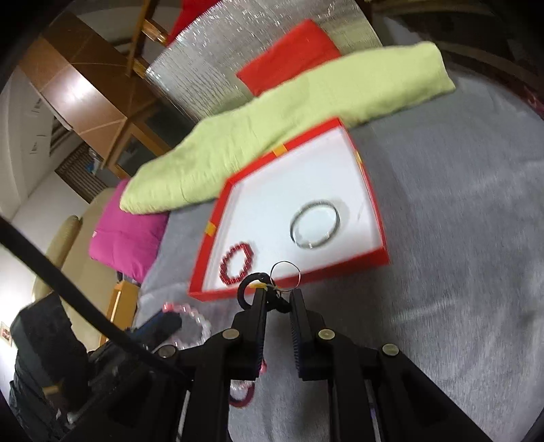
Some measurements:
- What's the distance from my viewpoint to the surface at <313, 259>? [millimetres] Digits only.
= 215
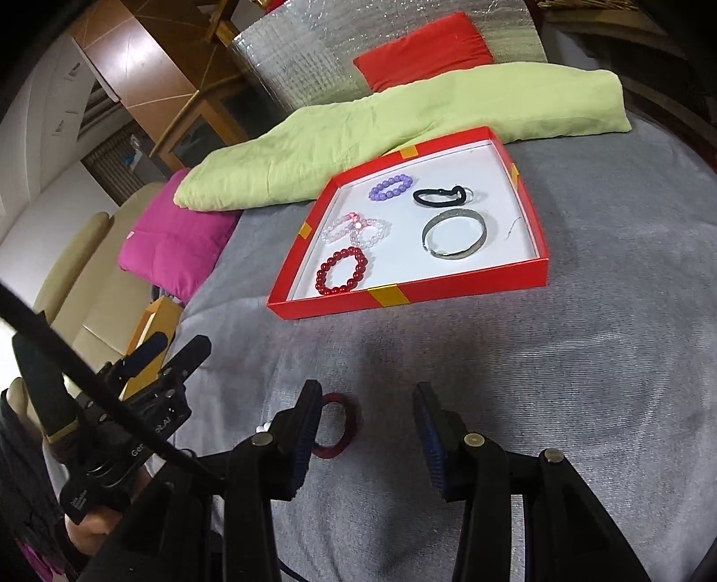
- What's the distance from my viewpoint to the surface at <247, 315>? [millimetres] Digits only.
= 350
